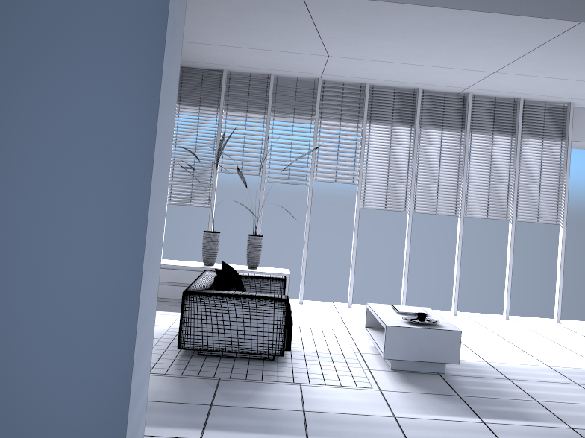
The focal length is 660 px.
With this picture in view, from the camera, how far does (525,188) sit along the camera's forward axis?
9.04 meters

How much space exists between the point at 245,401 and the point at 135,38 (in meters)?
2.75

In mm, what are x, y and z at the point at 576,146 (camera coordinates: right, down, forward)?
(4350, -1110, 9845)

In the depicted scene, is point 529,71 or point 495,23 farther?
point 529,71

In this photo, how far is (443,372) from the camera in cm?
571

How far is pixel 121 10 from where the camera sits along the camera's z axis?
8.59 feet

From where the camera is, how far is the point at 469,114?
886cm

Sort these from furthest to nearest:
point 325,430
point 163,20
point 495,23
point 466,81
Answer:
point 466,81 → point 495,23 → point 325,430 → point 163,20

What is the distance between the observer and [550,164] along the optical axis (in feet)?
29.7

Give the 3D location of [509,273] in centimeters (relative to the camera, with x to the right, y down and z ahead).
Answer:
(296, 74, 895)

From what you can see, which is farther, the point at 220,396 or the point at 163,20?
the point at 220,396

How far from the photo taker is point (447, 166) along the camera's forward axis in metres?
9.02

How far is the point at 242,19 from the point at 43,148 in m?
3.96

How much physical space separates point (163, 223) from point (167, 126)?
39cm

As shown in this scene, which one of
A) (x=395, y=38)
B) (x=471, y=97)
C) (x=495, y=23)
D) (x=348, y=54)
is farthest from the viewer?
(x=471, y=97)

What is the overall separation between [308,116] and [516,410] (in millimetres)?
5353

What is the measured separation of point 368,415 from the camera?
445 centimetres

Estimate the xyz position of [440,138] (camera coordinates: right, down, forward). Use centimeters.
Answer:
(206, -112, 899)

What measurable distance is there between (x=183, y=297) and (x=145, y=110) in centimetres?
312

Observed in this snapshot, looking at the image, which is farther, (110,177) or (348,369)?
(348,369)

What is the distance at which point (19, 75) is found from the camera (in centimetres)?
262

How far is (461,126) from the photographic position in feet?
29.5

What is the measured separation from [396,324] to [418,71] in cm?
347
